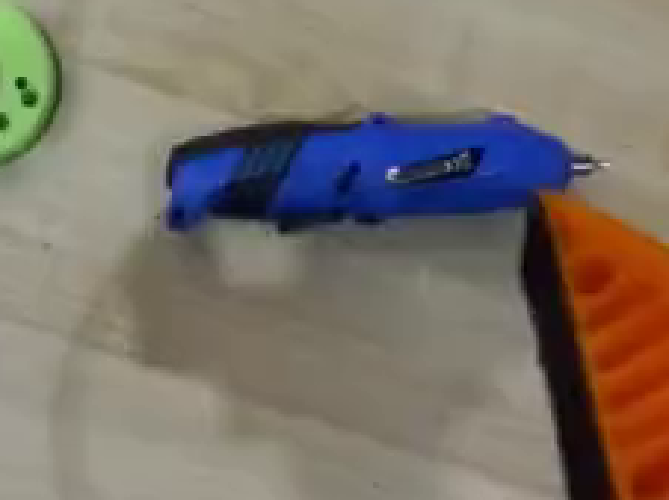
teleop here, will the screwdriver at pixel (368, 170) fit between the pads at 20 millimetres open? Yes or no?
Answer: no
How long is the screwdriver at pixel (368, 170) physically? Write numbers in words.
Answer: two hundred one millimetres
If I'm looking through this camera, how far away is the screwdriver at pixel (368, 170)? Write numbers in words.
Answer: five hundred twenty-two millimetres
